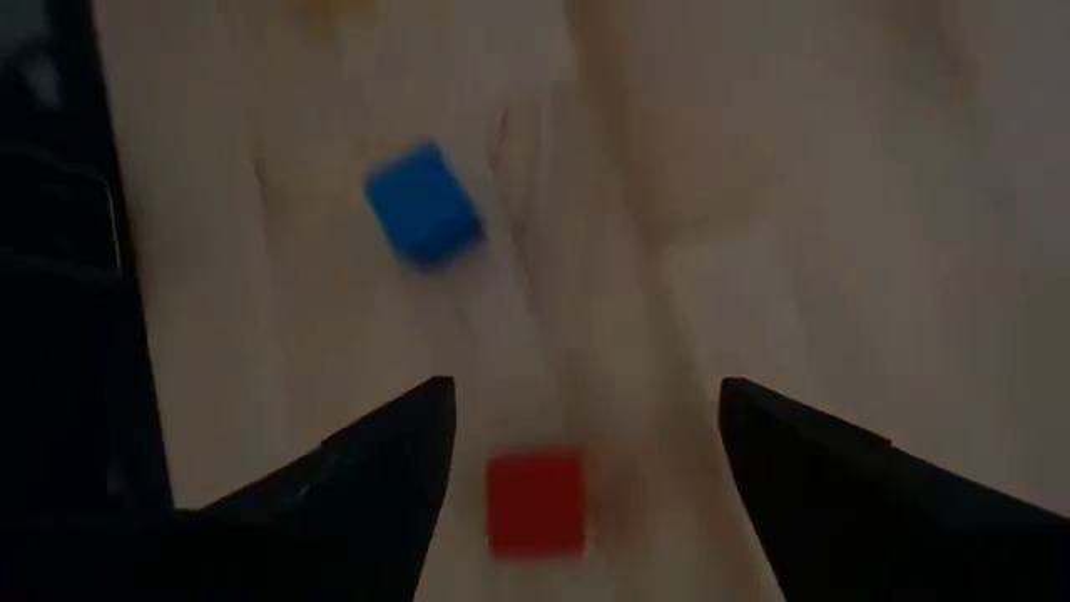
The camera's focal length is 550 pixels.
Does the red cube at (535, 504) stretch wider than 20 mm?
yes
Distance between the red cube at (535, 504) and the blue cube at (422, 201) please
(in mm)
105 mm
